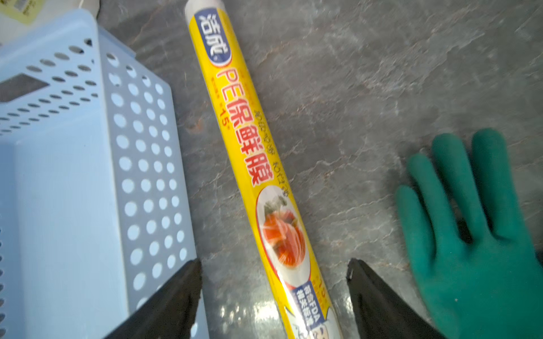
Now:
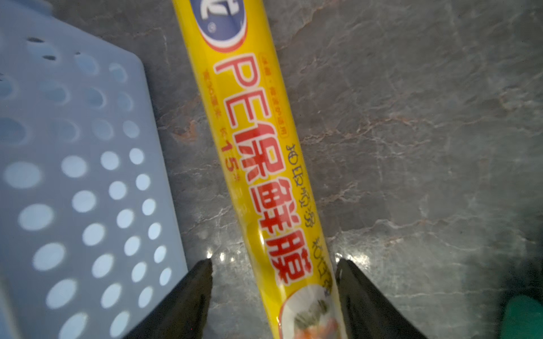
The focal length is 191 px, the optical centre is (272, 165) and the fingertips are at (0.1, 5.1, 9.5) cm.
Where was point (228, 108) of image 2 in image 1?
[223, 93]
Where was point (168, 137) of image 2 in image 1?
[184, 131]
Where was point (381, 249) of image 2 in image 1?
[323, 181]
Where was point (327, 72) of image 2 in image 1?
[277, 81]
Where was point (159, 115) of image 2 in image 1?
[178, 118]
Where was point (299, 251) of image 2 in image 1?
[264, 164]
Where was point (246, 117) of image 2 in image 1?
[231, 96]
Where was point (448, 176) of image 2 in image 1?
[349, 127]
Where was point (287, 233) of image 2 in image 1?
[256, 153]
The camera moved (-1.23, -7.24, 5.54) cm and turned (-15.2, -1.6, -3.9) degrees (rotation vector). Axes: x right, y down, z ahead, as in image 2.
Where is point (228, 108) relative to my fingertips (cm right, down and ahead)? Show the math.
Same point in image 1: (223, 93)
Lens distortion: small, but non-square pixels can throw off triangulation
Estimated depth ≈ 7.6 cm
Right of the camera ≈ -1.7 cm
Down from the camera ≈ -2.1 cm
Offset = (right, down, depth) - fingertips = (-1.7, -2.1, 7.6) - (0.1, 5.1, 9.5) = (-1.8, -7.2, -1.9) cm
Between the fingers? no
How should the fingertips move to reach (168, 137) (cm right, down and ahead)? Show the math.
Same point in image 1: (184, 131)
Lens distortion: small
Corrected for the turn = (184, 131) rotated by (15.2, 1.6, 3.9) degrees = (187, 69)
Disparity in y = 69 - 137 = -68 px
Pixels from centre = 69 - 165 = -96 px
Depth = (focal length * move down - pixels from centre * move ahead) / disparity = (191 * (-7.24) - (-96) * 5.54) / (-68) = (-1382.84 - (-531.84)) / (-68) = -851 / (-68) = 12.5 cm
Right of the camera = (x - centre x) * depth / focal length = (168 - 272) * 12.5 / 191 = -6.8 cm
Down from the camera = (y - centre y) * depth / focal length = (137 - 165) * 12.5 / 191 = -1.8 cm
Offset = (right, down, depth) - fingertips = (-6.8, -1.8, 12.5) - (0.1, 5.1, 9.5) = (-6.9, -6.9, 3.0) cm
Between the fingers? no
